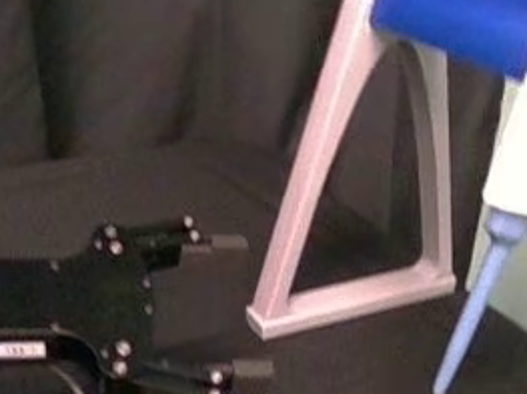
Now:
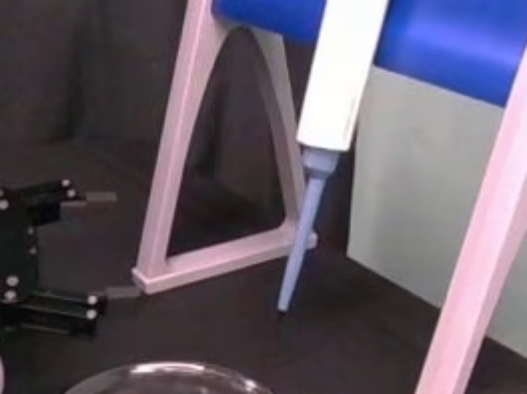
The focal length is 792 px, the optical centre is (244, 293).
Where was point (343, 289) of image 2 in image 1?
[492, 352]
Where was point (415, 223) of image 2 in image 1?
out of view
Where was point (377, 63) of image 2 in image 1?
out of view
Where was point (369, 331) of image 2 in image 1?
out of view
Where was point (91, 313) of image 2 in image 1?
out of view
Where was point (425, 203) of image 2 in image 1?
out of view
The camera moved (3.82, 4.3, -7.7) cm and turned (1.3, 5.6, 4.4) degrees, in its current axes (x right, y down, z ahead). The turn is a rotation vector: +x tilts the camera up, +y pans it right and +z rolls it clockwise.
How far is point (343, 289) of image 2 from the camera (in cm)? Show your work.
Same point in image 1: (492, 352)
Lens distortion: small
Corrected for the turn = (492, 352) rotated by (-1.3, -5.6, -4.4) degrees = (414, 353)
Disparity in x = 414 - 343 = 71 px
Pixels from centre = 414 - 244 = 170 px
Depth = (focal length · move right - pixels from centre · move ahead) / disparity = (792 · 3.82 - 170 · (-7.7)) / 71 = (3025.44 - (-1309)) / 71 = 4334.44 / 71 = 61.0 cm
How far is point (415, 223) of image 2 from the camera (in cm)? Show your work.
Same point in image 1: out of view, so can't triangulate
Estimated depth ≈ 99.6 cm
